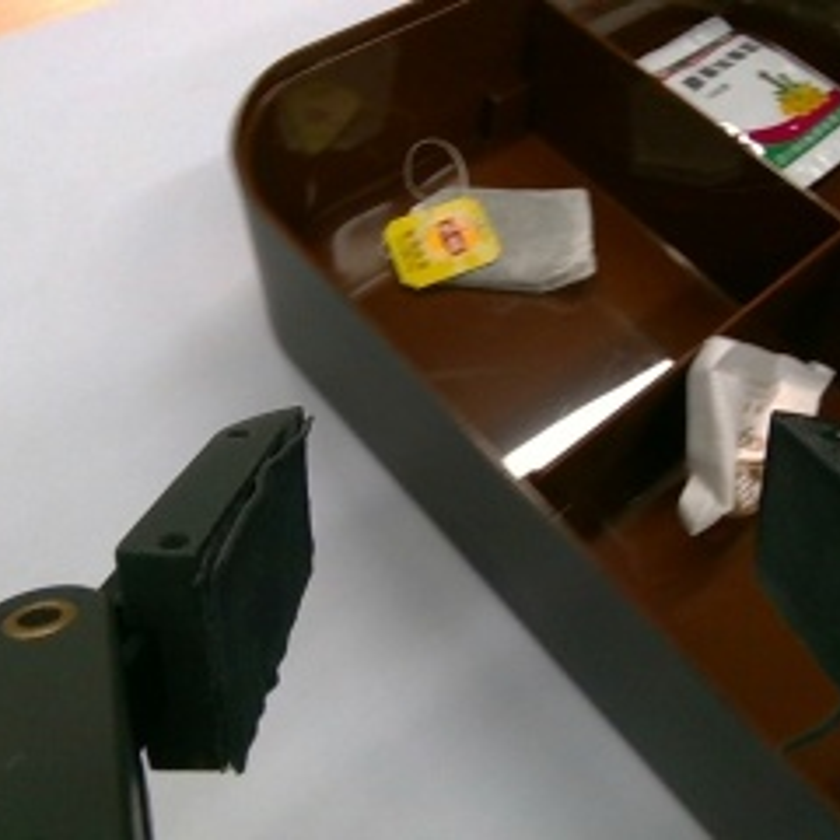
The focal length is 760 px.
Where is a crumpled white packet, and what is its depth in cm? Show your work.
Pixel: (743, 421)
Edge pixels: (710, 525), (768, 352)
Size in the image = √((768 - 710)² + (525 - 352)²) = 182 px
Physical size ≈ 4.3 cm
Depth = focal length × physical size / size in the image = 760 × 4.3 / 182 = 18.0 cm
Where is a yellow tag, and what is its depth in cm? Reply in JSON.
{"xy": [442, 243], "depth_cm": 23.8}
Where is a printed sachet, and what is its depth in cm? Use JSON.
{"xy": [771, 96], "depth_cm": 28.6}
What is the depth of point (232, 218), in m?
0.249
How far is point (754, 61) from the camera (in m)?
0.295
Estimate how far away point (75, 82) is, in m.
0.272
